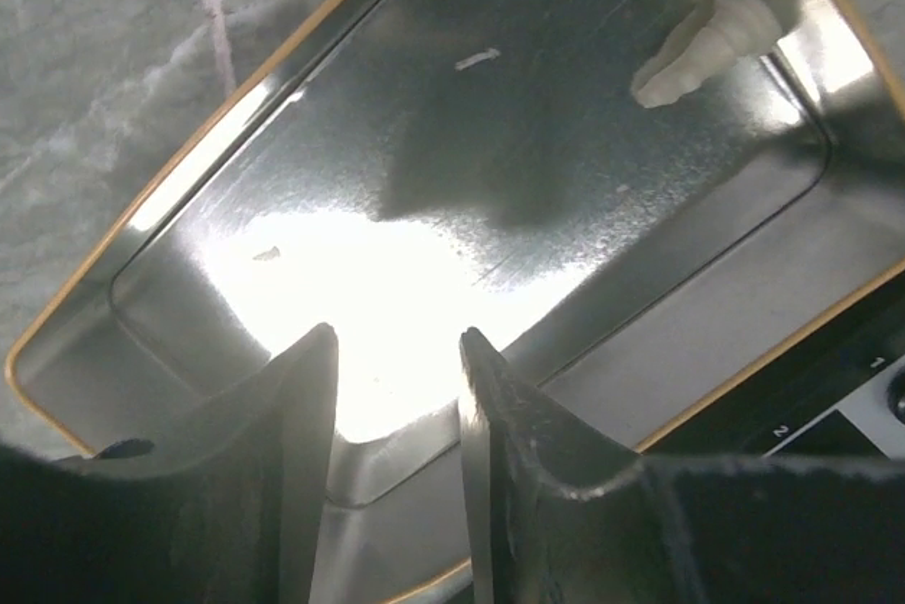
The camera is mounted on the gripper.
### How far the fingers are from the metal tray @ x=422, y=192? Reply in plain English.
From the end effector fingertips to the metal tray it is 0.045 m.

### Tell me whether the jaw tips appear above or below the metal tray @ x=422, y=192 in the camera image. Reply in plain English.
The jaw tips appear below the metal tray @ x=422, y=192 in the camera image.

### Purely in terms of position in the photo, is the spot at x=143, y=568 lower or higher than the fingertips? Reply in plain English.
The spot at x=143, y=568 is lower in the photo.

